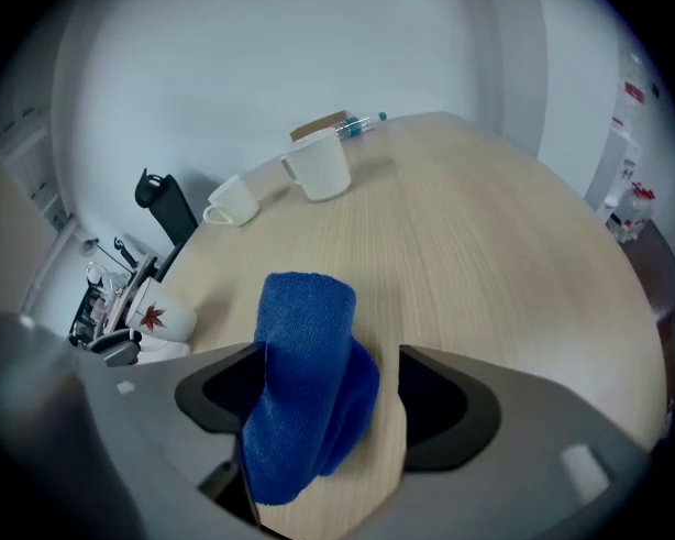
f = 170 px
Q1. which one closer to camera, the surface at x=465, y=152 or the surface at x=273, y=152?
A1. The surface at x=465, y=152 is closest.

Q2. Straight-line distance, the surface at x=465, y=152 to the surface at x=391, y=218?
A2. Just about 24.1 cm.

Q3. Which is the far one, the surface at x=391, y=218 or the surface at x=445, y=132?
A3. The surface at x=445, y=132.

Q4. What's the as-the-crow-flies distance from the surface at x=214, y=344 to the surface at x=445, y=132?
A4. They're about 63.9 cm apart.

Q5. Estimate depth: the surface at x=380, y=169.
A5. Looks like 27.3 cm.

